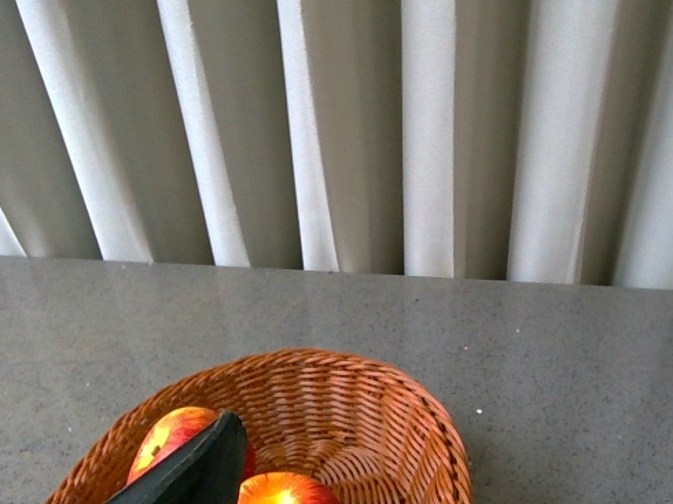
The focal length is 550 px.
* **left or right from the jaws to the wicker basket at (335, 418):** left
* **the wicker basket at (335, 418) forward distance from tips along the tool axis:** 10 inches
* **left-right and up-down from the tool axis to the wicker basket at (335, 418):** 3 inches to the left / 8 inches down
